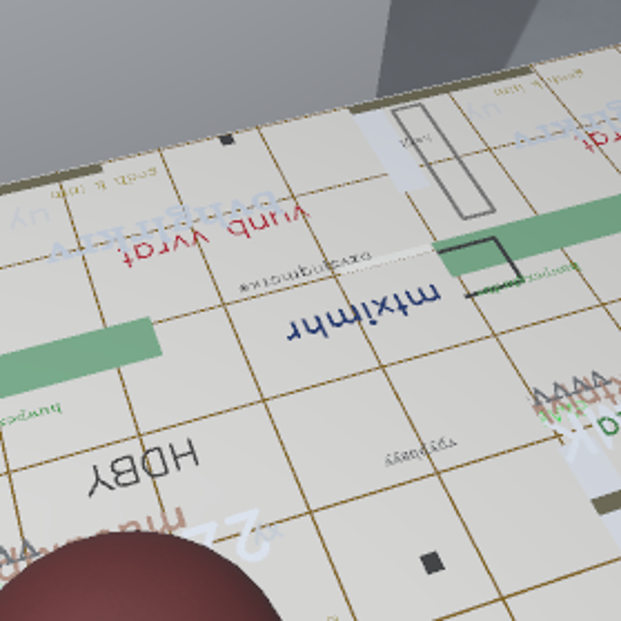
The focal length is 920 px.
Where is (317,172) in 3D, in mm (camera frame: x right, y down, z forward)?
(2, -45, 309)

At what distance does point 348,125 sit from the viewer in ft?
1.062

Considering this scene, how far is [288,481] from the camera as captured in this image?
0.779ft

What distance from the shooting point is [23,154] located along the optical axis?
0.572 metres

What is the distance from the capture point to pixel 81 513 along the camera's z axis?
0.227 meters

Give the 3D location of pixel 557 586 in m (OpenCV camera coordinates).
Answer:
(0.059, 0.066, 0.225)

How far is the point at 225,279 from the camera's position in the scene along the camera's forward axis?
27.8 centimetres

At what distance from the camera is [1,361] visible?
254 millimetres

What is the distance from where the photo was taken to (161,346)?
26.1 centimetres

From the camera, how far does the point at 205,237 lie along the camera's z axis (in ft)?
0.945

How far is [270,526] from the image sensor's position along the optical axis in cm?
22.9
